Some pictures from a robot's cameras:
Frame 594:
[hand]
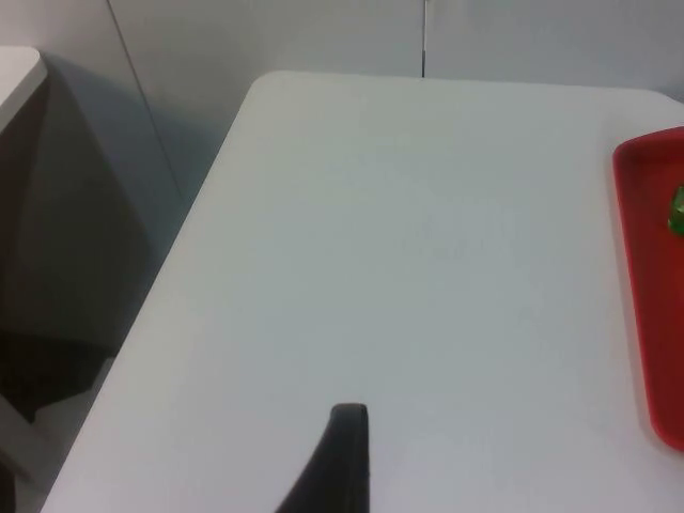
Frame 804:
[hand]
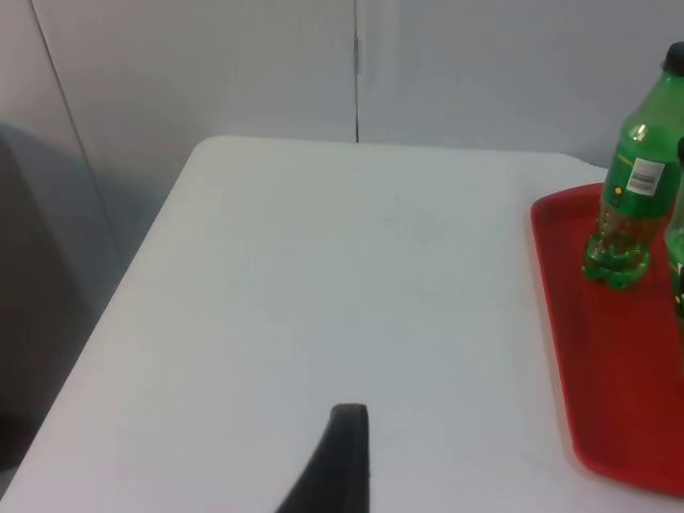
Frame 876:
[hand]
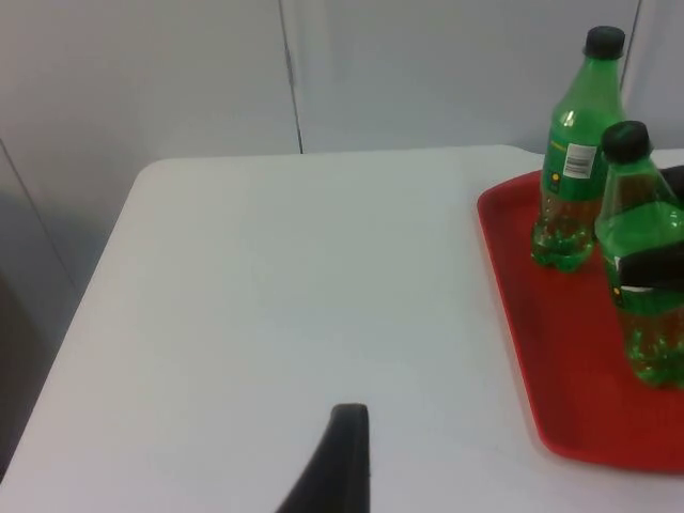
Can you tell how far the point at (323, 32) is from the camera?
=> 75.0 cm.
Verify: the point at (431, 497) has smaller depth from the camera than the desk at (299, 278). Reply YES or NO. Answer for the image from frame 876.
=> YES.
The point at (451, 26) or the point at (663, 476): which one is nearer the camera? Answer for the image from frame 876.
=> The point at (663, 476).
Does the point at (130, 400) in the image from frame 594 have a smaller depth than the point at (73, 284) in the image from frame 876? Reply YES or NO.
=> YES.
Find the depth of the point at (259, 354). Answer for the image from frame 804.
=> 60.2 cm.
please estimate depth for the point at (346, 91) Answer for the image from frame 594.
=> 80.9 cm.
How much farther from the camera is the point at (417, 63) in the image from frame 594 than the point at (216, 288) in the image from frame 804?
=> 13.0 cm.
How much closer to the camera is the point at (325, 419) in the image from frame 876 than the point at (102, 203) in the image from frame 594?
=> 56.7 cm.
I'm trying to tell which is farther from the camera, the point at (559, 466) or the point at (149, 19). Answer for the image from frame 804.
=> The point at (149, 19).
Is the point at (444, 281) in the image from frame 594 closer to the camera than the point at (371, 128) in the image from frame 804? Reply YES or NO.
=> YES.
